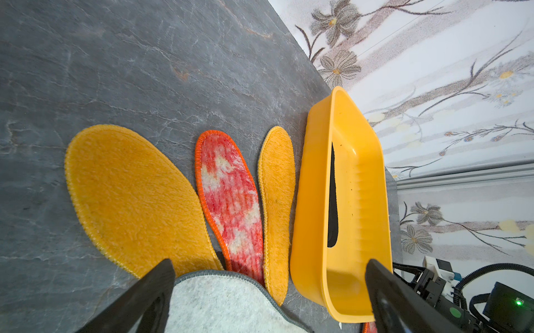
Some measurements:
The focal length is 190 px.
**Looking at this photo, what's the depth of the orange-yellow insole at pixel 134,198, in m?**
0.156

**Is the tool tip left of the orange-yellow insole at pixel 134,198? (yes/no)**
no

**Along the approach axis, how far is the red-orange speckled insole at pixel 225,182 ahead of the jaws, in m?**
0.123

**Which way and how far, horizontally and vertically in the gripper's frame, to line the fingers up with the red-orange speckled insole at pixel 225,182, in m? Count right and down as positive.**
(-0.054, 0.028)

